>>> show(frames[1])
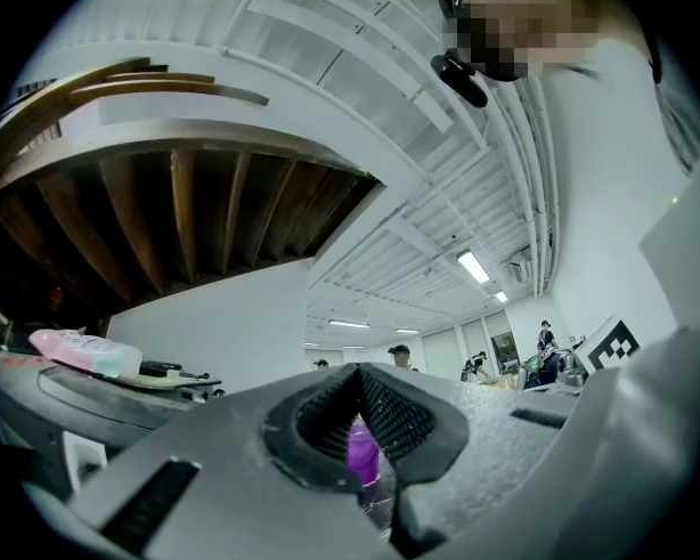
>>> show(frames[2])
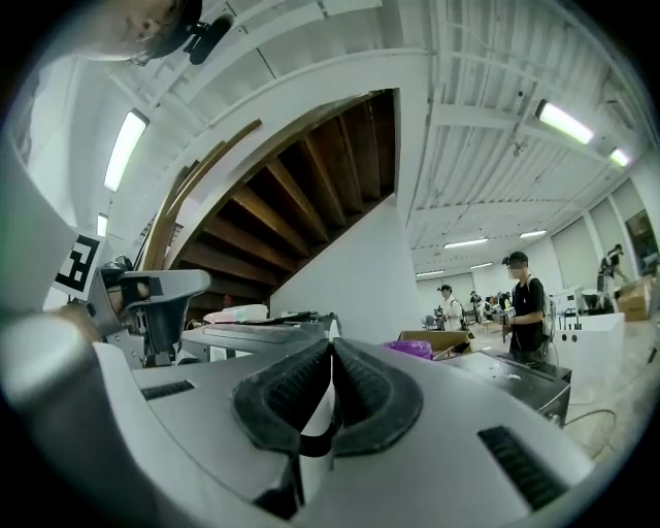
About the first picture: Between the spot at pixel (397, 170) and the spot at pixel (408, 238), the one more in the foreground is the spot at pixel (397, 170).
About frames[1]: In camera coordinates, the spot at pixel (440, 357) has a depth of 5.4 metres.
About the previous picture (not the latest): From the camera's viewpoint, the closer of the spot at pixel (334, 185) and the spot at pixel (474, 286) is the spot at pixel (334, 185).
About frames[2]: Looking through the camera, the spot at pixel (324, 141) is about 1.0 metres away.
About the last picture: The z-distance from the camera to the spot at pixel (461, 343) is 0.9 metres.
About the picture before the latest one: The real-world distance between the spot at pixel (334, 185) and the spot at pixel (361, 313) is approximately 3.6 metres.
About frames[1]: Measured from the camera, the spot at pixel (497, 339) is 4.3 metres away.
